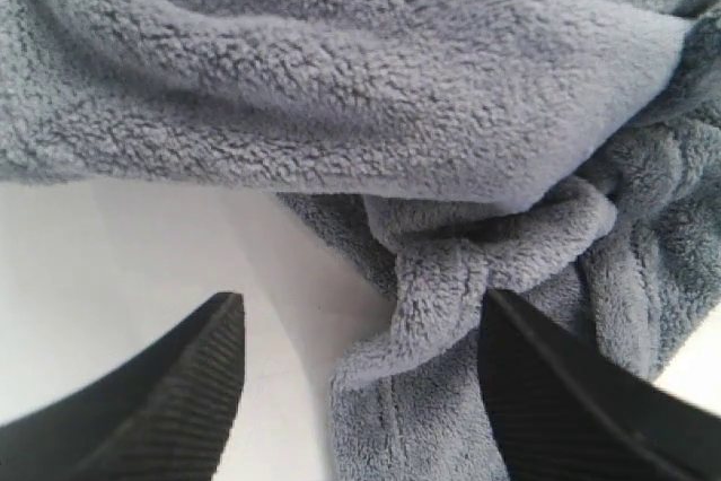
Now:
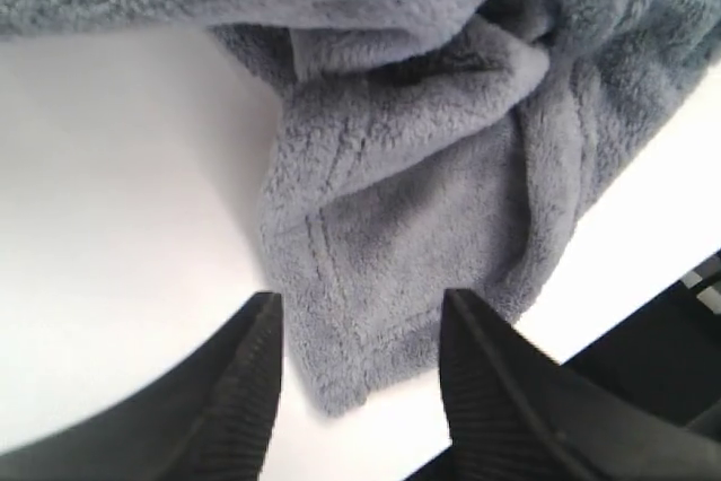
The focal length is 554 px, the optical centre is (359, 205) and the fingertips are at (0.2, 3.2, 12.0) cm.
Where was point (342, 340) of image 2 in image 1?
out of view
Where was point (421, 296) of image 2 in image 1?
[485, 463]
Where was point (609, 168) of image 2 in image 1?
[672, 334]
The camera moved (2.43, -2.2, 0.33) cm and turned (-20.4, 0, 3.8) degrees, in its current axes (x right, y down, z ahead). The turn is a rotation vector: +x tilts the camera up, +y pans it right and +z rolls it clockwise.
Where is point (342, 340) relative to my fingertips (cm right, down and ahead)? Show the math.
In image 1: out of view, so can't triangulate
Depth ≈ 20.4 cm
Right of the camera = (x − centre x) × depth / focal length = (342 − 359) × 20.4 / 554 = -0.6 cm
Down from the camera = (y − centre y) × depth / focal length = (340 − 205) × 20.4 / 554 = 5.0 cm
From the fingertips = (right, down, depth) − fingertips = (-0.6, 5.0, 20.4) − (0.2, 3.2, 12.0) = (-0.8, 1.8, 8.4) cm
Would the fingertips close on that exact spot? no
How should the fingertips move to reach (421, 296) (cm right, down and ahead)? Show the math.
In image 1: (485, 463)
Lens distortion: small
Without the rotation = (485, 463) rotated by (20.4, 0, -3.8) degrees = (483, 242)
Parallax in x = 483 − 421 = 62 px
Pixels from centre = 483 − 359 = 124 px
Depth = (focal length × move right − pixels from centre × move ahead) / parallax = (554 × 2.43 − 124 × 0.33) / 62 = (1346.22 − 40.92) / 62 = 1305.3 / 62 = 21.1 cm
Right of the camera = (x − centre x) × depth / focal length = (421 − 359) × 21.1 / 554 = 2.4 cm
Down from the camera = (y − centre y) × depth / focal length = (296 − 205) × 21.1 / 554 = 3.5 cm
From the fingertips = (right, down, depth) − fingertips = (2.4, 3.5, 21.1) − (0.2, 3.2, 12.0) = (2.2, 0.3, 9.1) cm
Would the fingertips close on that exact spot? no
